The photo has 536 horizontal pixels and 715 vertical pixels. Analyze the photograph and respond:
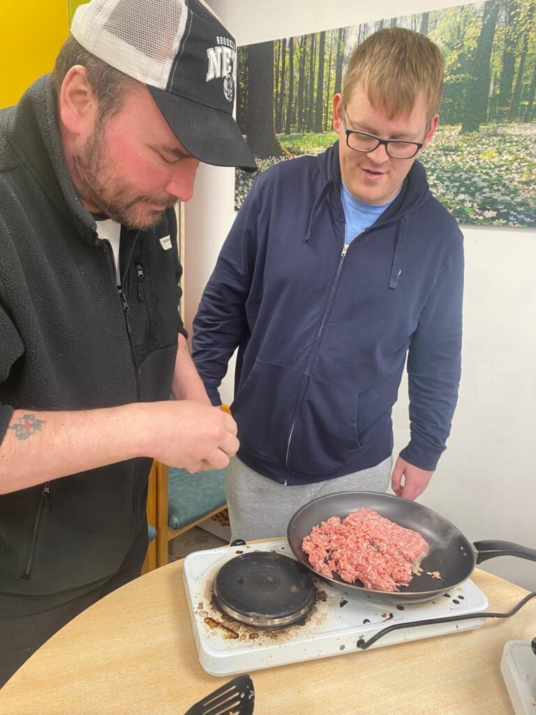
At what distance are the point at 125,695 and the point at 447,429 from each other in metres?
1.08

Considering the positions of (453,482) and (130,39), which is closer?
(130,39)

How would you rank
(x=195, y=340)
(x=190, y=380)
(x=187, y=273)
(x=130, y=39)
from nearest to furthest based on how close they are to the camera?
(x=130, y=39)
(x=190, y=380)
(x=195, y=340)
(x=187, y=273)

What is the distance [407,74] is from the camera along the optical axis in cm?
111

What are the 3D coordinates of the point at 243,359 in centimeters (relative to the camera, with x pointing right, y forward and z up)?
(-7, 149, -1)

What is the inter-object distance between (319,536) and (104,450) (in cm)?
48

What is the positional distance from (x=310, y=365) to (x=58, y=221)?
27.3 inches

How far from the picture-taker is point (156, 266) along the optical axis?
44.0 inches

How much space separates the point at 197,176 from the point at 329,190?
5.04 ft

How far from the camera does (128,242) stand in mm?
1021

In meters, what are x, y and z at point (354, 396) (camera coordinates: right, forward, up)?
(0.22, 1.32, -0.10)

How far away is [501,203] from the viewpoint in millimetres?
1779

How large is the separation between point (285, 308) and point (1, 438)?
0.79 m

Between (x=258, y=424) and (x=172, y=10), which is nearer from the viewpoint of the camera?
(x=172, y=10)

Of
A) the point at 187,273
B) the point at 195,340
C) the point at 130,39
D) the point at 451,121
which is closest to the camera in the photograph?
the point at 130,39

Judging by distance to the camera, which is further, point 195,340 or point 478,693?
point 195,340

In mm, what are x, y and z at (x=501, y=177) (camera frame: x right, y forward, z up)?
(799, 1754, 615)

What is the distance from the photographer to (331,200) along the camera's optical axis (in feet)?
4.38

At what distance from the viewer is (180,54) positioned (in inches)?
30.9

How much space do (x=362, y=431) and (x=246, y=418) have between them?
12.5 inches

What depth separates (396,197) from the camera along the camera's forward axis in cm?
134

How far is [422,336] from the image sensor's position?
144cm

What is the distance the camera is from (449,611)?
918 millimetres
